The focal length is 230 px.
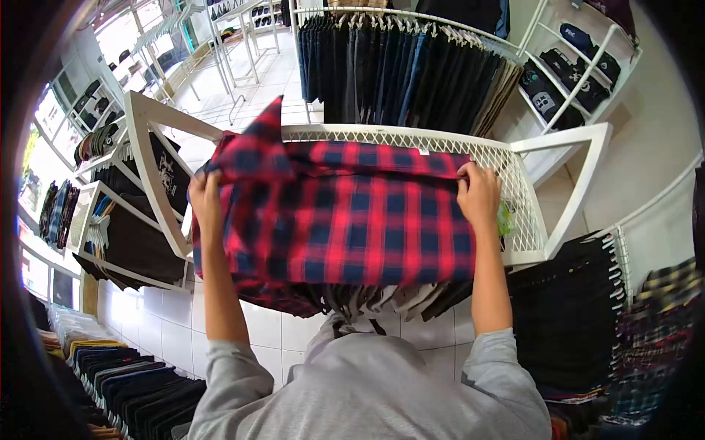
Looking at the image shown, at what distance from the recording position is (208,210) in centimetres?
29.7

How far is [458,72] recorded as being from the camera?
1.17 meters

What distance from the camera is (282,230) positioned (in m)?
0.44

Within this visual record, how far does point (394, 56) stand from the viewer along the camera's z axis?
108.6cm

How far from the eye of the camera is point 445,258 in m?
0.45

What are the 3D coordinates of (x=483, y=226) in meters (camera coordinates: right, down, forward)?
(0.224, 0.015, 0.389)

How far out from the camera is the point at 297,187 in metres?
0.48

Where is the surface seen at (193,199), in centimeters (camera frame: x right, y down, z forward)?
(-29.4, -3.2, 30.2)

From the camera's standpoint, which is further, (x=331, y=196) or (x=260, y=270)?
(x=331, y=196)

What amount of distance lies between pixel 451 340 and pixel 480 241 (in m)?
1.23

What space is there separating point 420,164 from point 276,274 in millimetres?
388

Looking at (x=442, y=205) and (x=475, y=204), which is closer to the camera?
(x=475, y=204)

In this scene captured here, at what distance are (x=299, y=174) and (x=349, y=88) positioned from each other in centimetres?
112.3

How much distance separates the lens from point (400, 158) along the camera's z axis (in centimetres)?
48.2

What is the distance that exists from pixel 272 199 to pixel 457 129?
60.47 inches

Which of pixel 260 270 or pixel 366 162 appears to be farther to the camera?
pixel 366 162

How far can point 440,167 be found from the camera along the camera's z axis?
0.47 metres

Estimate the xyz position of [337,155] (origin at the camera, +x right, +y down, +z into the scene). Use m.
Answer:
(-0.062, -0.140, 0.491)

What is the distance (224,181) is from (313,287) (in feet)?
1.28

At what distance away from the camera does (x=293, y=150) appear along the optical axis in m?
0.51

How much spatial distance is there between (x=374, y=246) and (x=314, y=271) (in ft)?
0.43
